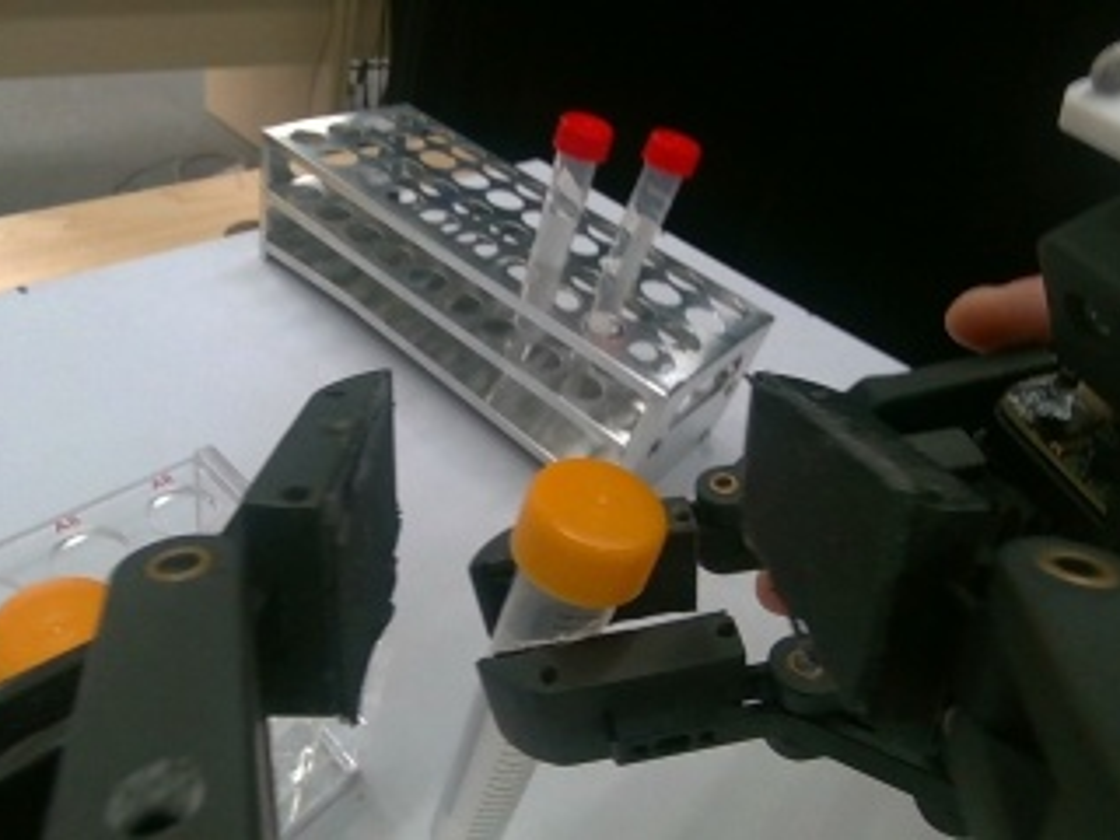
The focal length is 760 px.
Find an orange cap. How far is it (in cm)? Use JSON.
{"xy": [589, 533], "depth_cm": 10.6}
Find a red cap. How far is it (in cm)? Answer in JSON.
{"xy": [582, 131], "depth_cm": 29.1}
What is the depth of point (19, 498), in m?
0.270
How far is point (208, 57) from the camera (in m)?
1.589
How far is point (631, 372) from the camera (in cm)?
28.5
